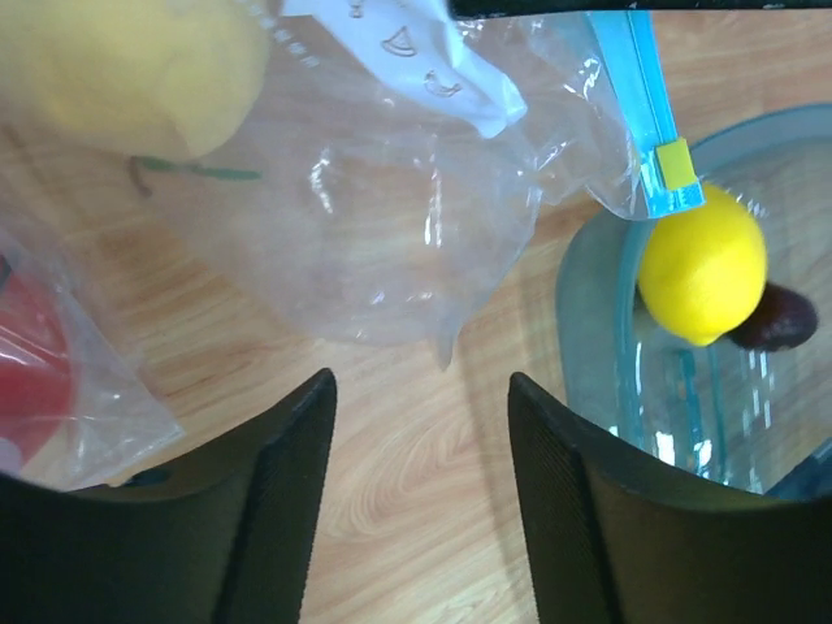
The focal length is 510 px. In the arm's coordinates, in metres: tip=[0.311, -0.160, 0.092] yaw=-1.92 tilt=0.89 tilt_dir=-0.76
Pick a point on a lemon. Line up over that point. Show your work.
Lemon: pixel (703, 267)
Where the gripper would land: (335, 349)
Error right in the picture ≈ 0.173 m
Error up in the picture ≈ 0.039 m
Picture right, in the arm's axes = (cos(yaw), sin(yaw)) = (cos(-1.92), sin(-1.92)) = (-0.342, -0.940)
Picture up, in the arm's axes = (-sin(yaw), cos(yaw)) = (0.940, -0.342)
Move = error right × picture right + error up × picture up = 0.173 × (-0.342, -0.940) + 0.039 × (0.940, -0.342) = (-0.023, -0.176) m
Target = tip + move = (0.311, -0.160) + (-0.023, -0.176) = (0.288, -0.336) m
Distance to move = √((-0.023)² + (-0.176)²) = 0.177 m
Lined up already (within 0.02 m)? 0.177 ≥ 0.02, so no
